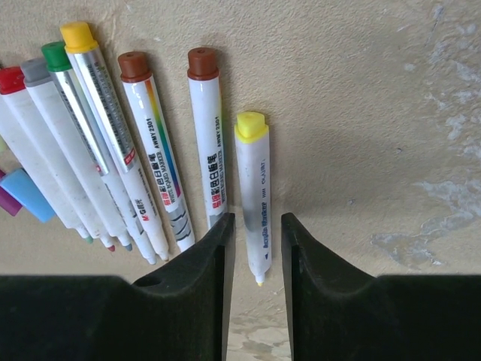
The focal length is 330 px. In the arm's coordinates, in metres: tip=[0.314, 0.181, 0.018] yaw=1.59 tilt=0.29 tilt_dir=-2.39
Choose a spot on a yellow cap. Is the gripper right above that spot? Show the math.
Yellow cap: at (81, 43)
Going straight down, the gripper lands at: (258, 219)
Offset right in the image ≈ -0.059 m
Offset up in the image ≈ 0.076 m
Image right, in the arm's axes = (cos(yaw), sin(yaw)) = (cos(1.59), sin(1.59)) = (-0.019, 1.000)
Image up, in the arm's axes = (-sin(yaw), cos(yaw)) = (-1.000, -0.019)
Move = offset right × image right + offset up × image up = -0.059 × (-0.019, 1.000) + 0.076 × (-1.000, -0.019) = (-0.075, -0.060) m
Target = tip + move = (0.314, 0.181) + (-0.075, -0.060) = (0.239, 0.121) m
Distance to move = √((-0.075)² + (-0.060)²) = 0.096 m
Lined up (within 0.02 m)? 0.096 ≥ 0.02, so no
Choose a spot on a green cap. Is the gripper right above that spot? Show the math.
Green cap: at (52, 50)
Going straight down, the gripper lands at: (258, 219)
Offset right in the image ≈ -0.071 m
Offset up in the image ≈ 0.073 m
Image right, in the arm's axes = (cos(yaw), sin(yaw)) = (cos(1.59), sin(1.59)) = (-0.019, 1.000)
Image up, in the arm's axes = (-sin(yaw), cos(yaw)) = (-1.000, -0.019)
Move = offset right × image right + offset up × image up = -0.071 × (-0.019, 1.000) + 0.073 × (-1.000, -0.019) = (-0.072, -0.072) m
Target = tip + move = (0.314, 0.181) + (-0.072, -0.072) = (0.242, 0.109) m
Distance to move = √((-0.072)² + (-0.072)²) = 0.102 m
Lined up (within 0.02 m)? 0.102 ≥ 0.02, so no
